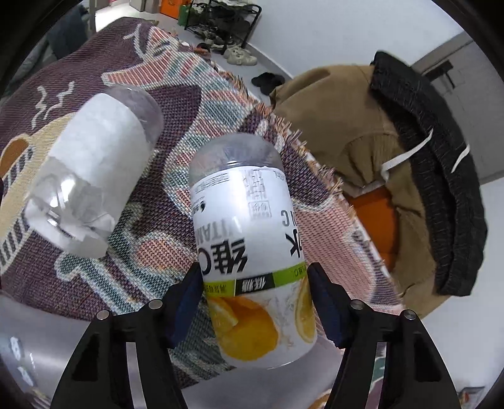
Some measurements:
- Do you know how wide the lemon-label cup is?
a) 2.2 inches
b) 1.3 inches
- a
- How far does the patterned cloth lie from the point of view of this shot?
a) 12.9 inches
b) 3.2 inches
c) 5.1 inches
d) 8.1 inches
- c
